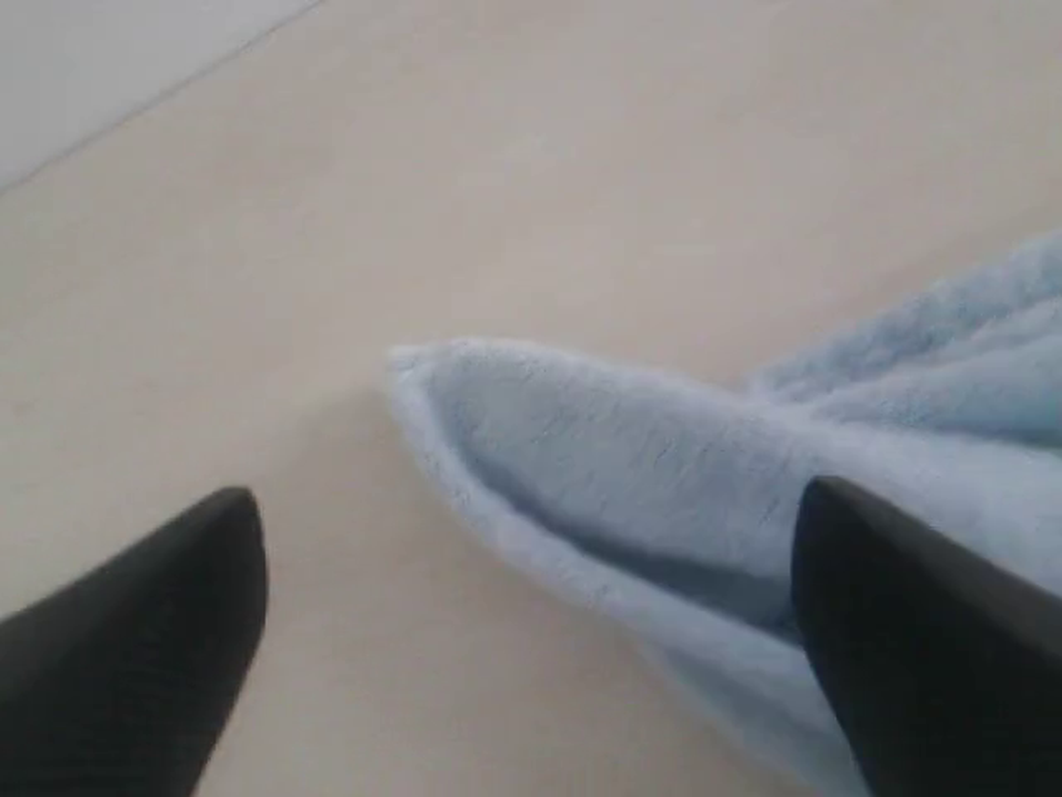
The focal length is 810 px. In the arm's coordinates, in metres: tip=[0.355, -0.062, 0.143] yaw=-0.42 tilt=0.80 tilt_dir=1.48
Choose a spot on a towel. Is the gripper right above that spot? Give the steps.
Towel: at (639, 490)
Going straight down, the gripper lands at: (694, 644)
Error right in the picture ≈ -0.005 m
Error up in the picture ≈ 0.039 m
Picture right, in the arm's axes = (cos(yaw), sin(yaw)) = (cos(-0.42), sin(-0.42)) = (0.913, -0.408)
Picture up, in the arm's axes = (-sin(yaw), cos(yaw)) = (0.408, 0.913)
Move = error right · picture right + error up · picture up = -0.005 · (0.913, -0.408) + 0.039 · (0.408, 0.913) = (0.011, 0.038) m
Goal = tip + move = (0.355, -0.062) + (0.011, 0.038) = (0.366, -0.024) m
Length of the move = √(0.011² + 0.038²) = 0.040 m
Lined up (within 0.02 m)? 0.040 ≥ 0.02, so no
